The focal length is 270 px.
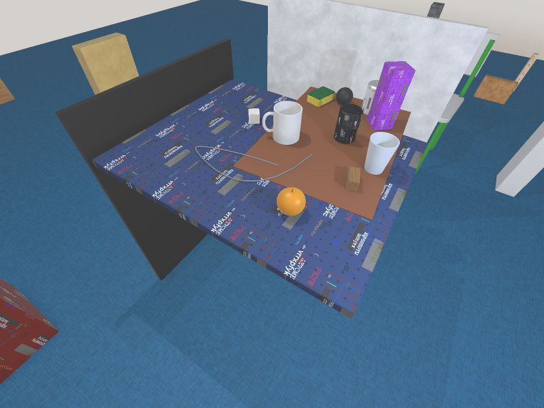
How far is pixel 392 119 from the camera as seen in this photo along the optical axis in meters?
0.96

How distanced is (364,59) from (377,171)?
66.0 centimetres

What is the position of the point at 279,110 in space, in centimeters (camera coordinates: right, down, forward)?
(2.6, -31.2, 90.5)

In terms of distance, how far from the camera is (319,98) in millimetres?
1057

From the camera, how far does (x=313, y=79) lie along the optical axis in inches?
54.02

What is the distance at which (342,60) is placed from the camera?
1238mm

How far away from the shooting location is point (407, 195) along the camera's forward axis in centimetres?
190.2

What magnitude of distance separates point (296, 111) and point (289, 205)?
39.3 cm

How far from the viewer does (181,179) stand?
2.596ft

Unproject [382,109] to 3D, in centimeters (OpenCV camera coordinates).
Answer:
(37.6, -32.0, 92.3)

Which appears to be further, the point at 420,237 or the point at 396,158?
the point at 420,237

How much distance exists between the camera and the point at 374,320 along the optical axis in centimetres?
132.6

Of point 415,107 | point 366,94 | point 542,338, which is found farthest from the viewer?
point 542,338

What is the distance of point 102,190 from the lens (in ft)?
6.12

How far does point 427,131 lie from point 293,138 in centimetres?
72.4

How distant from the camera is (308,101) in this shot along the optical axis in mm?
1103

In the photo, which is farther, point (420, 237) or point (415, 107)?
point (420, 237)

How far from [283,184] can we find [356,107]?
14.01 inches

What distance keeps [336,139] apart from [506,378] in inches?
50.65

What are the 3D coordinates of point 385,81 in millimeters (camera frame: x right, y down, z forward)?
(368, -397, 877)

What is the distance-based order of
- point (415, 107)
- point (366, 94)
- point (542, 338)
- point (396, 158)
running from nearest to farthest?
point (396, 158) < point (366, 94) < point (415, 107) < point (542, 338)

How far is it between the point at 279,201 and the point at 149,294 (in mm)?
1066

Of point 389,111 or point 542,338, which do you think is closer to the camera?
point 389,111
